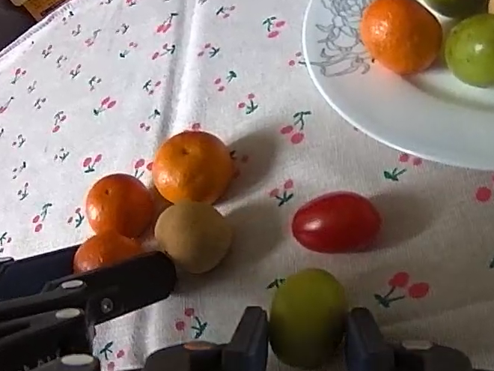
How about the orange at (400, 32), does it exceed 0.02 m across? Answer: yep
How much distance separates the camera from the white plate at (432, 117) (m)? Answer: About 0.194 m.
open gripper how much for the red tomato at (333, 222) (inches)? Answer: The red tomato at (333, 222): about 0.8 in.
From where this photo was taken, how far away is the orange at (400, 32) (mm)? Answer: About 198 mm.
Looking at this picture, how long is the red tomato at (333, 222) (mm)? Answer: 30 mm end to end.
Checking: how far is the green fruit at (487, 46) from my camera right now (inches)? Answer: Approximately 7.0 in.
